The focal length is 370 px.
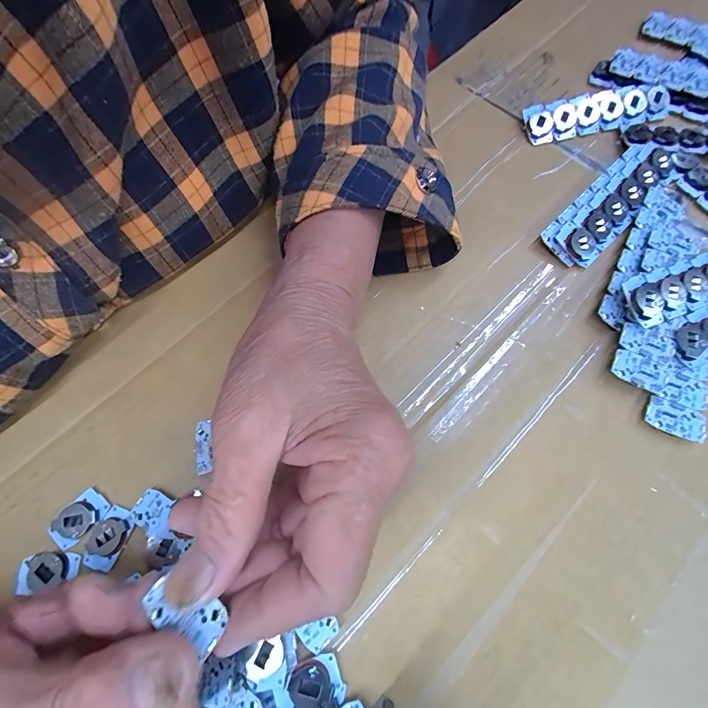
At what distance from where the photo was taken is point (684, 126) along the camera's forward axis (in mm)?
271

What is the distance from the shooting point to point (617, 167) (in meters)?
0.254

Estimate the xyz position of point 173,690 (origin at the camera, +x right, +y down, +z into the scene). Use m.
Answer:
(-0.053, 0.100, 0.109)

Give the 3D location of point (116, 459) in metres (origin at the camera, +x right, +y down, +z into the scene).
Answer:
(-0.135, 0.060, 0.209)

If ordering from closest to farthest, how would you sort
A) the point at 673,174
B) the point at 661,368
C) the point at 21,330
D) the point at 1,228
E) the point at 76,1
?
the point at 76,1
the point at 1,228
the point at 21,330
the point at 661,368
the point at 673,174

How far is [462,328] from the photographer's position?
23.0 cm

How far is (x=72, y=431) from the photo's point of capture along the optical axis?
0.216 meters

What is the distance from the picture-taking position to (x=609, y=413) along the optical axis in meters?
0.209

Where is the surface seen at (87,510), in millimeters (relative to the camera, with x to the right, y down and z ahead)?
(-141, 83, 196)

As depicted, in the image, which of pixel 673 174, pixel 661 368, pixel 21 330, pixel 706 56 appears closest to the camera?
pixel 21 330

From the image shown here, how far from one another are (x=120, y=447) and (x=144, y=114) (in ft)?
0.583

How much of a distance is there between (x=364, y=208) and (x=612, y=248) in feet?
0.579

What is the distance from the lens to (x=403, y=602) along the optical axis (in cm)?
18.6

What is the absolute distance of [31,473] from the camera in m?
0.209

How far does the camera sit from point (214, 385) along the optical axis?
21.8cm

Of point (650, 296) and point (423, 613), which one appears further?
point (650, 296)

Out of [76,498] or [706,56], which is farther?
[706,56]

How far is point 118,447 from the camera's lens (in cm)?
21.1

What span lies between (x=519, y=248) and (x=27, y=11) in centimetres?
26.1

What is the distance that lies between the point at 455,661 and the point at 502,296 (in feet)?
0.651

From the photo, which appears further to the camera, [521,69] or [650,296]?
[521,69]

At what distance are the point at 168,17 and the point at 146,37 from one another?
0.65 inches

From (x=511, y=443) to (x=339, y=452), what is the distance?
0.129 m
